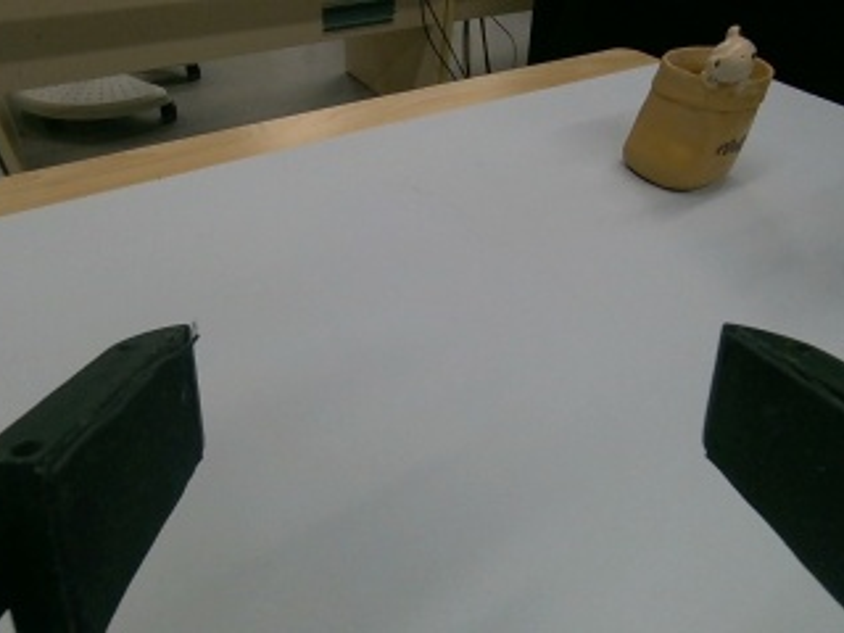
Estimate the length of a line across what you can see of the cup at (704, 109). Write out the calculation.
Real size ≈ 7.3 cm
Opposite edges: (651, 86), (750, 130)
Size in the image = √((750 - 651)² + (130 - 86)²) = 108 px
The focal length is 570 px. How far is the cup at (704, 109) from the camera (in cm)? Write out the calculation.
Depth = focal length × real size / size in the image = 570 × 7.3 / 108 = 38.5 cm
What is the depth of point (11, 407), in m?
0.250
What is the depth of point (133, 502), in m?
0.074
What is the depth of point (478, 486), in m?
0.230
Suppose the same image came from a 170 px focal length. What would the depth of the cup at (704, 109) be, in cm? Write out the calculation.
Depth = focal length × real size / size in the image = 170 × 7.3 / 108 = 11.5 cm
